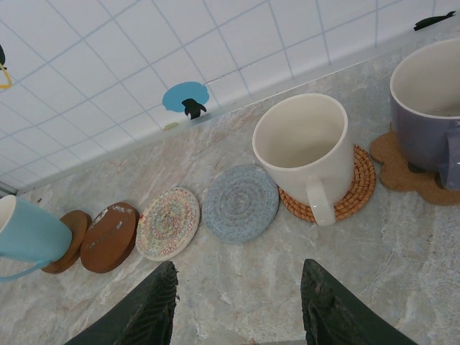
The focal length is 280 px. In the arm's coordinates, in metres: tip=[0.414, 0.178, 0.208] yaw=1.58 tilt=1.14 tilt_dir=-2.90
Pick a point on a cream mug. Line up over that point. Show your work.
Cream mug: at (302, 145)
Where the gripper would land: (343, 337)
Error right in the picture: about 0.005 m, ignoring height (the point only appears left of the landing spot because of the viewpoint)
Error up in the picture: about 0.171 m
Picture right, in the arm's axes = (cos(yaw), sin(yaw)) = (cos(1.58), sin(1.58)) = (-0.009, 1.000)
Picture up, in the arm's axes = (-sin(yaw), cos(yaw)) = (-1.000, -0.009)
Move = error right * picture right + error up * picture up = 0.005 * (-0.009, 1.000) + 0.171 * (-1.000, -0.009) = (-0.171, 0.003) m
New position = tip + move = (0.414, 0.178) + (-0.171, 0.003) = (0.243, 0.181) m
Distance to move = sqrt((-0.171)^2 + 0.003^2) = 0.171 m
Already lined up (within 0.02 m)? 0.171 >= 0.02, so no
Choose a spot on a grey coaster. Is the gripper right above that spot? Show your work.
Grey coaster: at (240, 208)
Where the gripper would land: (343, 337)
Error right in the picture: about -0.092 m
Error up in the picture: about 0.144 m
Picture right, in the arm's axes = (cos(yaw), sin(yaw)) = (cos(1.58), sin(1.58)) = (-0.009, 1.000)
Picture up, in the arm's axes = (-sin(yaw), cos(yaw)) = (-1.000, -0.009)
Move = error right * picture right + error up * picture up = -0.092 * (-0.009, 1.000) + 0.144 * (-1.000, -0.009) = (-0.143, -0.093) m
New position = tip + move = (0.414, 0.178) + (-0.143, -0.093) = (0.271, 0.085) m
Distance to move = sqrt((-0.143)^2 + (-0.093)^2) = 0.171 m
Lined up (within 0.02 m)? 0.171 >= 0.02, so no
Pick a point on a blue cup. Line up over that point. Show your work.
Blue cup: at (34, 236)
Where the gripper would land: (343, 337)
Error right in the picture: about -0.385 m
Error up in the picture: about 0.134 m
Picture right, in the arm's axes = (cos(yaw), sin(yaw)) = (cos(1.58), sin(1.58)) = (-0.009, 1.000)
Picture up, in the arm's axes = (-sin(yaw), cos(yaw)) = (-1.000, -0.009)
Move = error right * picture right + error up * picture up = -0.385 * (-0.009, 1.000) + 0.134 * (-1.000, -0.009) = (-0.131, -0.386) m
New position = tip + move = (0.414, 0.178) + (-0.131, -0.386) = (0.283, -0.208) m
Distance to move = sqrt((-0.131)^2 + (-0.386)^2) = 0.408 m
Already lined up (within 0.02 m)? 0.408 >= 0.02, so no
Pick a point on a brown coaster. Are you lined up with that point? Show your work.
Brown coaster: at (399, 176)
Where the gripper would land: (343, 337)
Error right in the picture: about 0.085 m
Error up in the picture: about 0.136 m
Picture right, in the arm's axes = (cos(yaw), sin(yaw)) = (cos(1.58), sin(1.58)) = (-0.009, 1.000)
Picture up, in the arm's axes = (-sin(yaw), cos(yaw)) = (-1.000, -0.009)
Move = error right * picture right + error up * picture up = 0.085 * (-0.009, 1.000) + 0.136 * (-1.000, -0.009) = (-0.137, 0.084) m
New position = tip + move = (0.414, 0.178) + (-0.137, 0.084) = (0.277, 0.262) m
Distance to move = sqrt((-0.137)^2 + 0.084^2) = 0.161 m
Lined up (within 0.02 m)? 0.161 >= 0.02, so no
